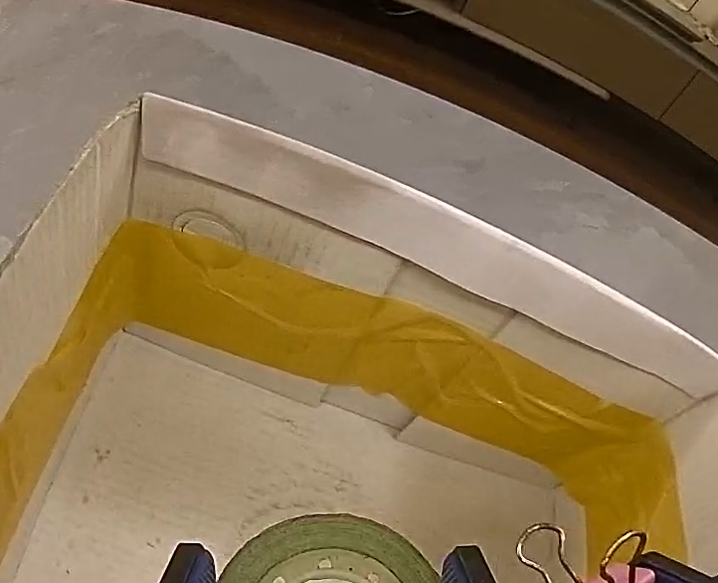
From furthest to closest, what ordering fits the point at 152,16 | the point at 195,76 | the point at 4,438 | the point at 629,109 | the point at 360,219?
the point at 629,109
the point at 152,16
the point at 195,76
the point at 360,219
the point at 4,438

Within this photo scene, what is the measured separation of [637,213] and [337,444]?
1.179 feet

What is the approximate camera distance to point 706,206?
63.52 inches

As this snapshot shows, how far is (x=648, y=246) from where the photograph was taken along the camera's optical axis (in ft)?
1.489

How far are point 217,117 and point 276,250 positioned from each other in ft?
0.160

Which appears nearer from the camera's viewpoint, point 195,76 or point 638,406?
point 638,406

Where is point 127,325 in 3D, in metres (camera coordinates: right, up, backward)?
(-0.096, -0.012, -0.242)

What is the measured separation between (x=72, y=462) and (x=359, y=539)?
0.147 meters

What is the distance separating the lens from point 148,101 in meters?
0.160

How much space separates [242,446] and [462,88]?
1.366m

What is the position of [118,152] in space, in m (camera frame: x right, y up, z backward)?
(-0.066, 0.041, -0.160)

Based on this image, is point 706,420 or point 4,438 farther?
point 706,420

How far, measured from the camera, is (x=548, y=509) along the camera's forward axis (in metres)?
0.270

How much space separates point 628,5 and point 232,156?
55.39 inches

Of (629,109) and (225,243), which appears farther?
(629,109)

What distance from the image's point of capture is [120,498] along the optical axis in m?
0.206

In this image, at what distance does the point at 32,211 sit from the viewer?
0.272m

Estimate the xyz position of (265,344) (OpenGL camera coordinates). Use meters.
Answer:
(-0.036, -0.020, -0.232)

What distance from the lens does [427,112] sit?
44.0 cm

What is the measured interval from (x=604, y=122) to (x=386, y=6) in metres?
0.684

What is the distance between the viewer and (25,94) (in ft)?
1.047

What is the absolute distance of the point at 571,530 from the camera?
0.254 metres

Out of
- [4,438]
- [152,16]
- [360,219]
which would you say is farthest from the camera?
[152,16]
